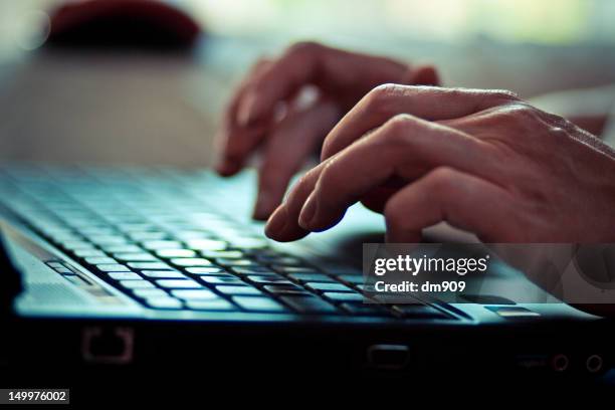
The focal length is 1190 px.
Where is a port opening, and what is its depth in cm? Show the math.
Position in the image: (108, 345)
Edges: (81, 345), (133, 346)
Size in the image = √((133 − 81)² + (346 − 345)²) = 52 px
Physical size ≈ 1.5 cm
Depth = focal length × physical size ÷ size in the image = 1190 × 1.5 ÷ 52 = 34.3 cm
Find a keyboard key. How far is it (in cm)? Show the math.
Position in the image: (309, 304)
Edges: (280, 298), (337, 310)
Size in the image = √((337 − 280)² + (310 − 298)²) = 58 px
Physical size ≈ 1.8 cm
Depth = focal length × physical size ÷ size in the image = 1190 × 1.8 ÷ 58 = 36.9 cm
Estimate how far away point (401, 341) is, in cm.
36.3
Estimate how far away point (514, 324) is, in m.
0.377
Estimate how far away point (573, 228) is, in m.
0.395
